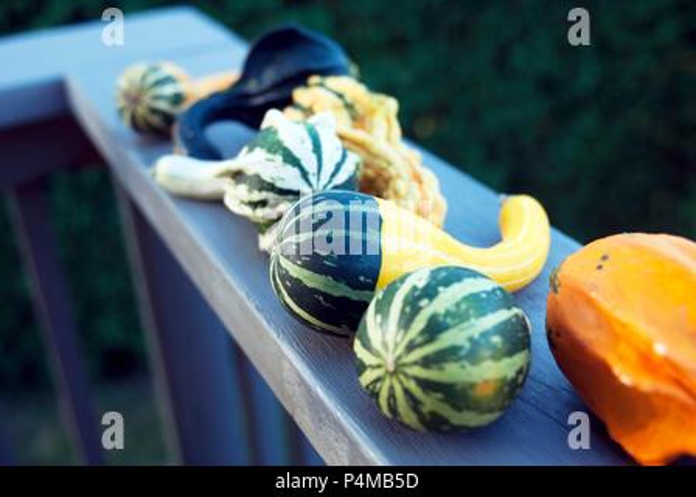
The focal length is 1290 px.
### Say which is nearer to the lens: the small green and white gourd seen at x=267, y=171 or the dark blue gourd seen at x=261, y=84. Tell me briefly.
The small green and white gourd is the nearer one.

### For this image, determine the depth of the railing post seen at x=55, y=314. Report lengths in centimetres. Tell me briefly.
Looks like 143.0 cm.

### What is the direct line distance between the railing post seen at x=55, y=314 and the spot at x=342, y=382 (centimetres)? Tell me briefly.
That's roughly 71.8 cm.

